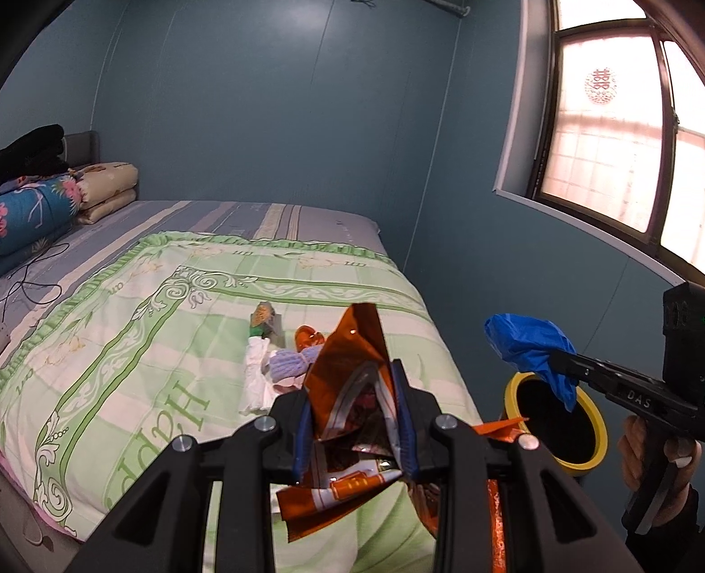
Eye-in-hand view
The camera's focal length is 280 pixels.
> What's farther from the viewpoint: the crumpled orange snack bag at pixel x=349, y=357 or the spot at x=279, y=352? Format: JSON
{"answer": "spot at x=279, y=352"}
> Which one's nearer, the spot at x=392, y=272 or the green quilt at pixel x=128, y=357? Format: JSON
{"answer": "green quilt at pixel x=128, y=357"}
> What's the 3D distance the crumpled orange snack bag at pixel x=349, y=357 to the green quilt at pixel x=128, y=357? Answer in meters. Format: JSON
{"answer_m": 0.509}
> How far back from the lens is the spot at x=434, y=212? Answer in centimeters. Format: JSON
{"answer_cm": 158.5}
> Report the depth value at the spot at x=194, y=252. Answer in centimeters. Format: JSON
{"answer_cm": 78.0}
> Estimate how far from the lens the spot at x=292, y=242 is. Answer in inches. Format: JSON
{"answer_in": 41.3}
